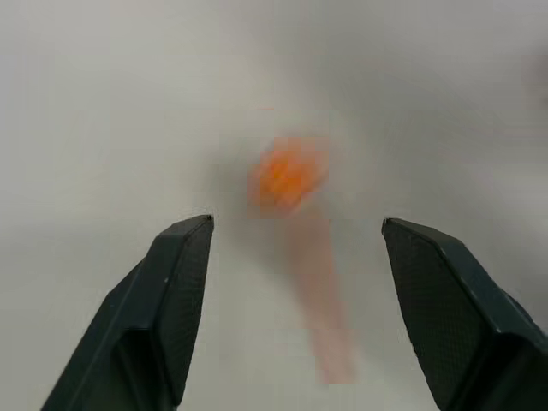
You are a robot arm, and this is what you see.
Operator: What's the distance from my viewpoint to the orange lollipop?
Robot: Roughly 5.5 in.
